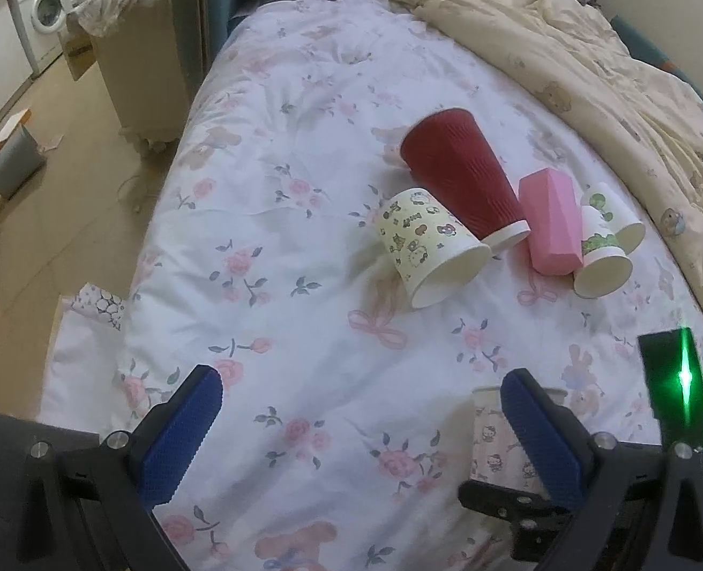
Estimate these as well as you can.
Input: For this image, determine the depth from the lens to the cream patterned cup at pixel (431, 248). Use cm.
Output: 21.2 cm.
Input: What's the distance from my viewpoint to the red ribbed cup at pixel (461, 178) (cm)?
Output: 25.8 cm.
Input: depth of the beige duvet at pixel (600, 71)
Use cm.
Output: 52.2 cm.
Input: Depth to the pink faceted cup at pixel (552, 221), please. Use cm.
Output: 26.6 cm.
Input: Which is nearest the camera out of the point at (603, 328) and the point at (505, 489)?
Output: The point at (505, 489).
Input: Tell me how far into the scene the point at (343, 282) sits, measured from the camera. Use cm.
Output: 25.8 cm.
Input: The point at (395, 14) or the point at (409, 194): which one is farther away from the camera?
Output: The point at (395, 14).
